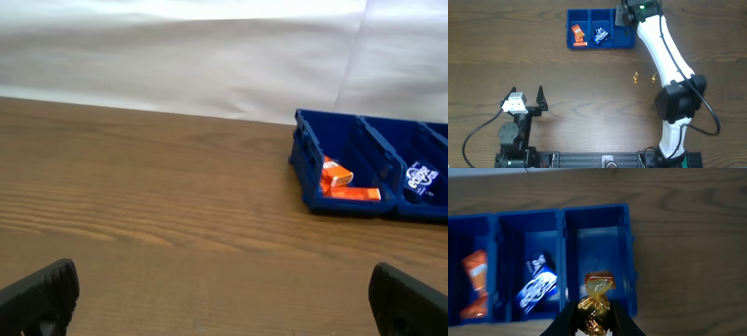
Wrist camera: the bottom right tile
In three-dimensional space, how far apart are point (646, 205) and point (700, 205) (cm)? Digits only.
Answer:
10.8
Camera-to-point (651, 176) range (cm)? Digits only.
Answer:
31.7
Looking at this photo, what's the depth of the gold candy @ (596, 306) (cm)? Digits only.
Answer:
8.1
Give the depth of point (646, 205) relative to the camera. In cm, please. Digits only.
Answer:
30.7
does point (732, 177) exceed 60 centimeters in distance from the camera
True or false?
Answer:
false
